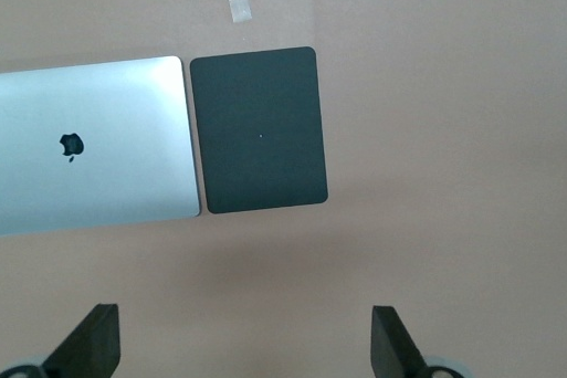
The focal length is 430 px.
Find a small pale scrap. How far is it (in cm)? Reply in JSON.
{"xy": [241, 13], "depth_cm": 54.5}
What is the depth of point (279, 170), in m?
0.572
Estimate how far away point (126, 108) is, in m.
0.550
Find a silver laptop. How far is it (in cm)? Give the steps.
Position in the image: (72, 146)
Opposite edges: (64, 68), (80, 225)
Apparent size = √((80 - 64)² + (225 - 68)²) = 158 px
Actual size ≈ 20.8 cm
Distance = focal length · actual size / apparent size = 430 · 20.8 / 158 = 56.6 cm
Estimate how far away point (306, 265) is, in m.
0.593
